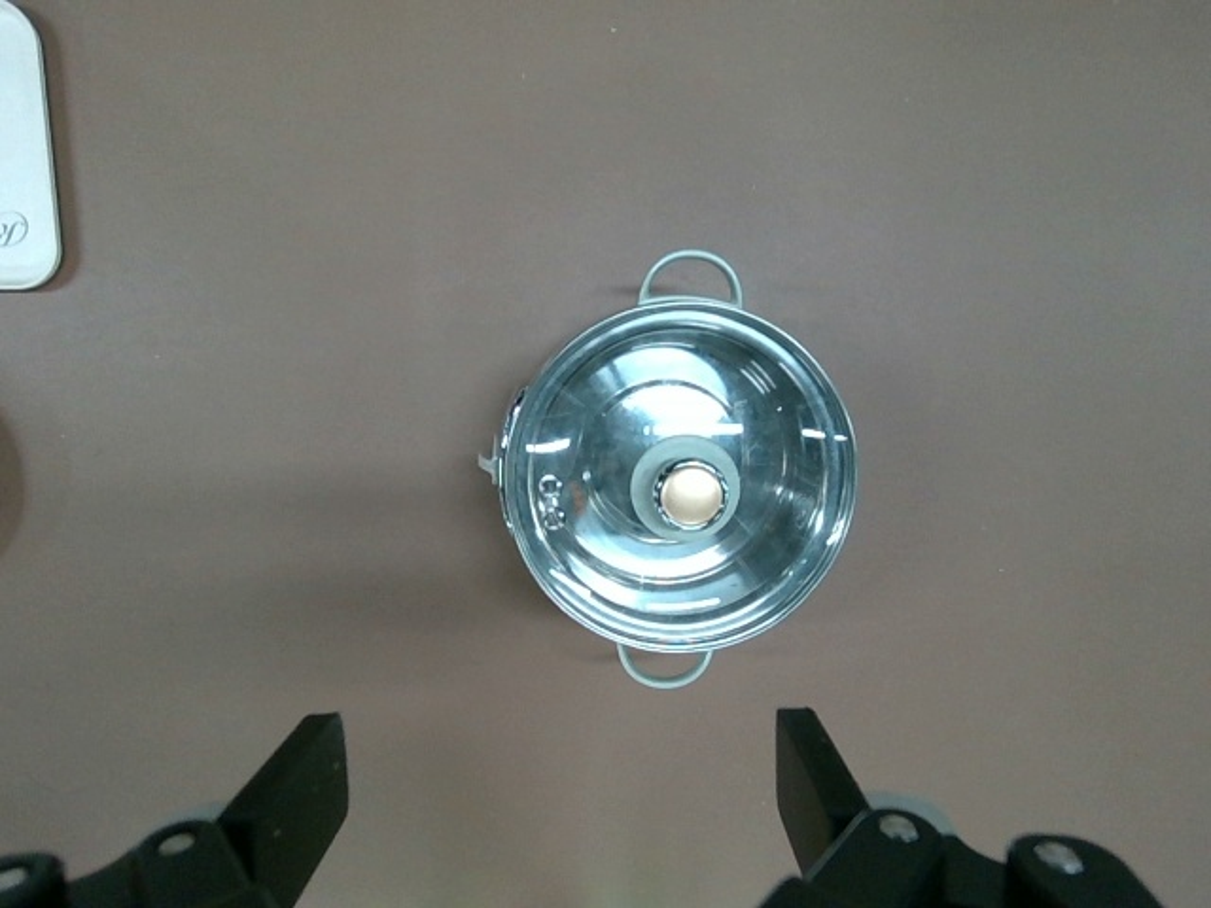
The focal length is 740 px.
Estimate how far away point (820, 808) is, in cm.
11.6
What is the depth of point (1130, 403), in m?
0.63
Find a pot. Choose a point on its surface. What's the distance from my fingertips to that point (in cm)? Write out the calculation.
Where the fingertips would meet: pixel (562, 723), depth ≈ 16.4 cm
Pot: pixel (670, 464), depth ≈ 45.3 cm
Ahead = object depth − fingertip depth = 45.3 − 16.4 = 28.9 cm
Right of the fingertips ≈ 4.8 cm
Down from the fingertips ≈ -5.5 cm
Straight-line distance = √(ahead² + right² + down²) = √(28.9² + 4.8² + (-5.5)²) = 29.8 cm
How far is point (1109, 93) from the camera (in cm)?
60.0
